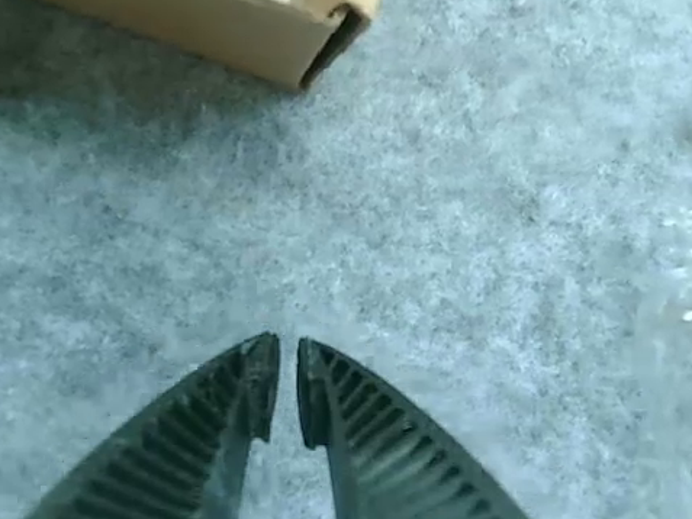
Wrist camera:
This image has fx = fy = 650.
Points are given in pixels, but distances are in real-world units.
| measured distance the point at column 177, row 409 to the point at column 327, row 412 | 2.4 centimeters |
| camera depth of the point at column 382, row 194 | 15.4 centimeters |
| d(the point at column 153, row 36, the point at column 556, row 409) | 12.7 centimeters |
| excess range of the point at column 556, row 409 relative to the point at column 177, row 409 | 5.6 centimeters |
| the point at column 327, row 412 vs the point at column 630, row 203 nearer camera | The point at column 327, row 412 |
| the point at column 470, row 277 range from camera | 15.8 centimeters |
